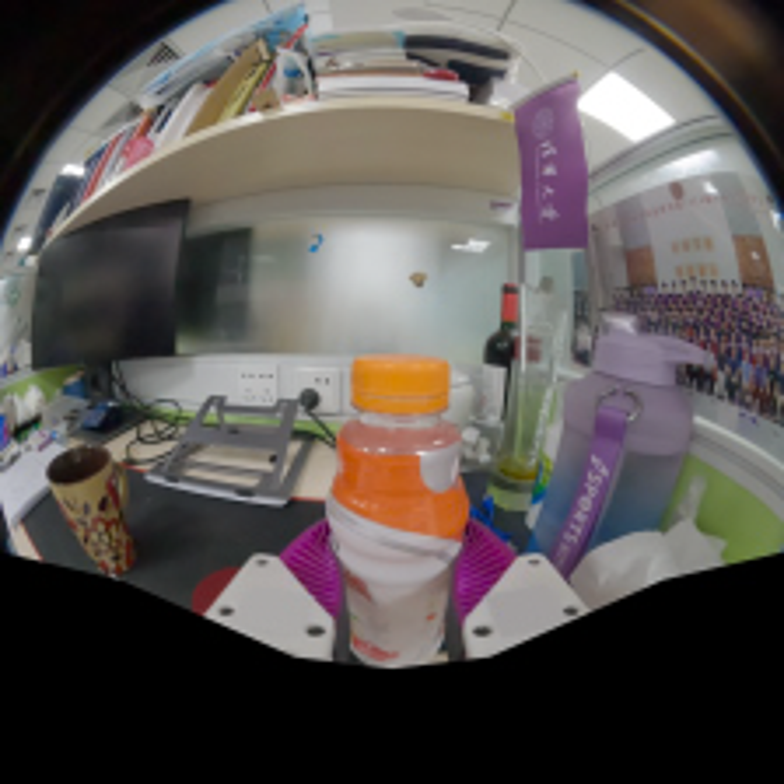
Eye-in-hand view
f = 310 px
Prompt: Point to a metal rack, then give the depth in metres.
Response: (222, 456), 0.426 m

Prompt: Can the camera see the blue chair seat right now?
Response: no

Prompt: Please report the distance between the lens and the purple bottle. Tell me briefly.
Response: 0.128 m, roughly.

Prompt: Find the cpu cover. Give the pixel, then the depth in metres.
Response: I'd need a view that shows the cpu cover, and this one doesn't.

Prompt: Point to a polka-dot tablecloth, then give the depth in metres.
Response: I'd need a view that shows the polka-dot tablecloth, and this one doesn't.

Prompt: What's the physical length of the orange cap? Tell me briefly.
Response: It measures roughly 0.032 m.

